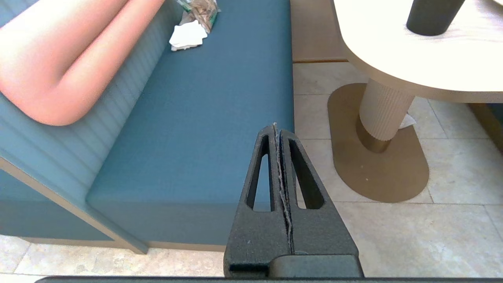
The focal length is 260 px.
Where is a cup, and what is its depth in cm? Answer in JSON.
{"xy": [430, 15], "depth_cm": 40.0}
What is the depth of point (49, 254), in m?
1.002
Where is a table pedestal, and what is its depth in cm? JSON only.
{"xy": [382, 114], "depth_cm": 98.7}
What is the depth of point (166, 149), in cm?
73.8
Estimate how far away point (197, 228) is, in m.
0.776
